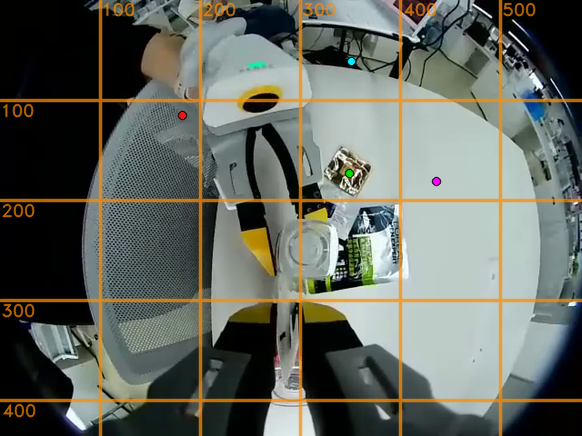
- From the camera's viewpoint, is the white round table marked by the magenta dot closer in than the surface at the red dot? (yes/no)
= no
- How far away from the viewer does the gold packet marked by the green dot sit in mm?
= 280
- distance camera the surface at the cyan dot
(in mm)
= 1183
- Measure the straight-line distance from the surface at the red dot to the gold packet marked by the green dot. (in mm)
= 271
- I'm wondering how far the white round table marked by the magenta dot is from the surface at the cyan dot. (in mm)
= 1593
